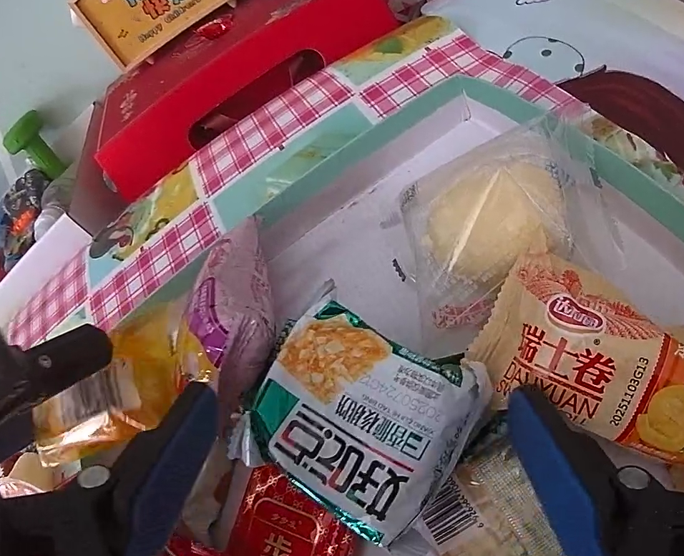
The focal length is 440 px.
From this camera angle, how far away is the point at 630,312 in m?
0.109

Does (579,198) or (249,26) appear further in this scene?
(249,26)

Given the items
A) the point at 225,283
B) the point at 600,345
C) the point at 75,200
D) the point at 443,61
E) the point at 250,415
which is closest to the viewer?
the point at 600,345

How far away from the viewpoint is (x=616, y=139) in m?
0.182

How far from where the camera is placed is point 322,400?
12.7 centimetres

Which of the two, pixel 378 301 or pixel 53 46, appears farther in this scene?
pixel 53 46

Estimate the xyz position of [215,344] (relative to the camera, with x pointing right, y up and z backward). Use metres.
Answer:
(-0.045, -0.024, -0.152)

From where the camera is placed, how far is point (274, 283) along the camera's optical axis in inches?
9.25

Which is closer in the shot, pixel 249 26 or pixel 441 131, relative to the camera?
pixel 441 131

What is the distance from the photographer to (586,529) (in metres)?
0.060

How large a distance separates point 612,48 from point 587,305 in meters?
0.209

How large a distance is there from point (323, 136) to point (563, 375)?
215 mm

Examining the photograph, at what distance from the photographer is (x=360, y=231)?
0.228 m

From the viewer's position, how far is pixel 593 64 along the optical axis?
0.211 metres

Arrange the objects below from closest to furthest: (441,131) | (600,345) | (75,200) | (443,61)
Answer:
(600,345) < (441,131) < (443,61) < (75,200)

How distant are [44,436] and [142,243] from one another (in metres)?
0.174

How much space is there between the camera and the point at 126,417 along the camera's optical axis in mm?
151

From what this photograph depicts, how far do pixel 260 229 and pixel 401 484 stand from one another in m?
0.163

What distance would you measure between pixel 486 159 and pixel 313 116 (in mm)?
158

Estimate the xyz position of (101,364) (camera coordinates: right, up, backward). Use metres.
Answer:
(-0.096, -0.035, -0.154)

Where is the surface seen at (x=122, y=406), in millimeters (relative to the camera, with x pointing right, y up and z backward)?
(-86, -50, -153)

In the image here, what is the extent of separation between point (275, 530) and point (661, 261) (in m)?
0.188

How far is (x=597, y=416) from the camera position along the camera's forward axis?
104 millimetres
